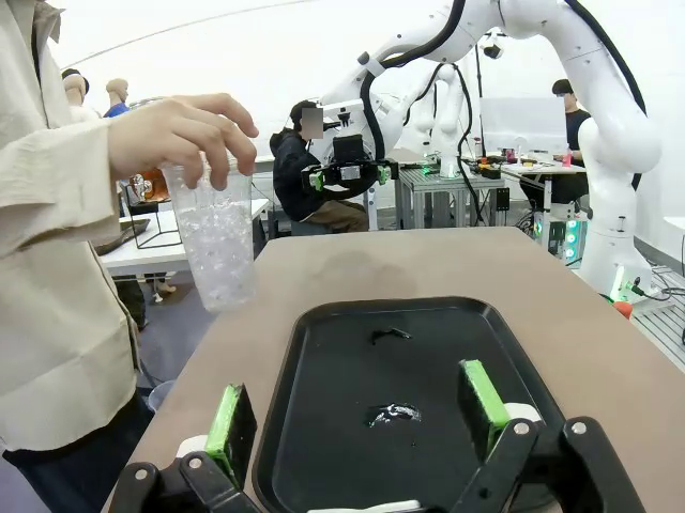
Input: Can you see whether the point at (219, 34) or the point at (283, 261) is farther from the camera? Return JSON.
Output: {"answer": "point at (219, 34)"}
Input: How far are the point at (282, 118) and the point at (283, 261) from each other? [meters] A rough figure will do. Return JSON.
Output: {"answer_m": 3.4}
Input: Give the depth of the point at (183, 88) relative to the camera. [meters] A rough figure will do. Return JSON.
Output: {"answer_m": 3.7}
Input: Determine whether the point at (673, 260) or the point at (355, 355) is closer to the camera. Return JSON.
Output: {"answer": "point at (355, 355)"}
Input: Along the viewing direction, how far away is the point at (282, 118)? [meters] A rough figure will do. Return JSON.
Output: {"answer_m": 3.8}
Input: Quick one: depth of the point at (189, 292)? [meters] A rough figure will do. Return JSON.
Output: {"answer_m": 2.8}
